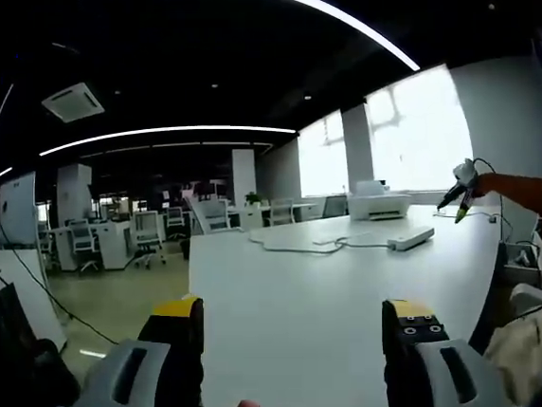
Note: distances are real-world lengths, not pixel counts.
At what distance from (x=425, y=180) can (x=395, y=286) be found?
9.247 feet

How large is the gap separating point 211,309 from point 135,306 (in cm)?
198.4

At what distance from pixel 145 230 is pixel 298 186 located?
3881 mm

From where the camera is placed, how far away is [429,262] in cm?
35.8

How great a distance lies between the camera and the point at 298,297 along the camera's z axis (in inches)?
12.98

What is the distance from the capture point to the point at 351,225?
3.541 ft

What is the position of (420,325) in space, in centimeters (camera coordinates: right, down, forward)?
(7.3, 6.1, 6.3)

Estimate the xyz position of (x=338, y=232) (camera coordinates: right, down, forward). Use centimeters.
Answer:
(31.9, 13.8, 89.6)

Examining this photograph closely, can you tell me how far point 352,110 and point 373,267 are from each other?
374.0cm

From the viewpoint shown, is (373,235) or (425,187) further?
(425,187)

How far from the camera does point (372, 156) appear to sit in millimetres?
3061

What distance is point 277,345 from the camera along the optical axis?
0.201 meters

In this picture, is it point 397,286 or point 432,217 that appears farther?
point 432,217

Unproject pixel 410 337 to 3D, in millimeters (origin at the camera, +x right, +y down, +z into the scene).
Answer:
(63, 61, 58)

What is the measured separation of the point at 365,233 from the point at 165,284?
7.940 ft

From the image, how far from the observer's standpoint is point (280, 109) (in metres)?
3.954

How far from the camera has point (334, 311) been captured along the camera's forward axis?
0.866ft

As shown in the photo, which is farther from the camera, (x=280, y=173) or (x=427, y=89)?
(x=280, y=173)

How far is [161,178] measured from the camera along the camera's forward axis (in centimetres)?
534.1

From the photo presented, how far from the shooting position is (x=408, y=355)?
0.050 meters

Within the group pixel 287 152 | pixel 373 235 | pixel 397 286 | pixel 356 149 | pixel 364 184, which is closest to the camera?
pixel 397 286

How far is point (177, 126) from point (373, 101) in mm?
3939

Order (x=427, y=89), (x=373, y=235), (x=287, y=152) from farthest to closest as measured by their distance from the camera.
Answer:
(x=287, y=152), (x=427, y=89), (x=373, y=235)
